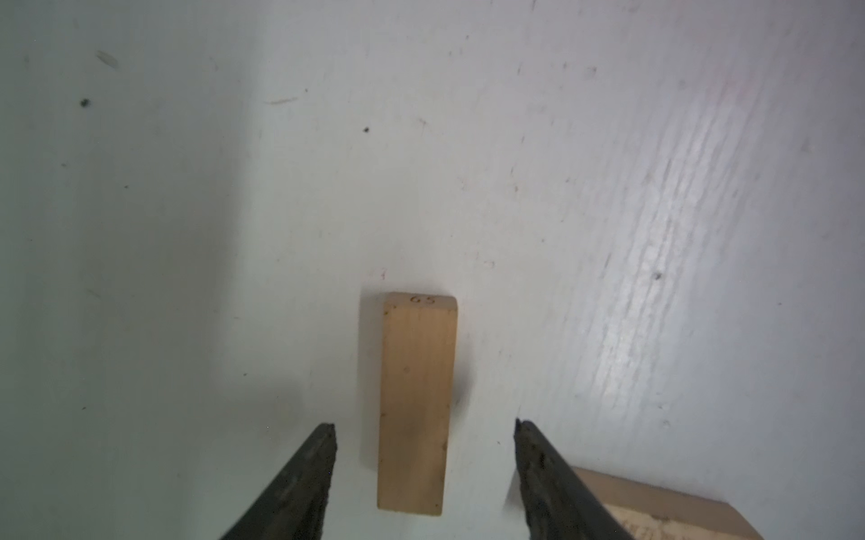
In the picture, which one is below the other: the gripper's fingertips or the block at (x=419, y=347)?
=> The gripper's fingertips
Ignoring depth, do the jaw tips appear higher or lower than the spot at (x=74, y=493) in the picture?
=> Higher
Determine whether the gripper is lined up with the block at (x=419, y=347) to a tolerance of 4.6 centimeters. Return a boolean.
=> True
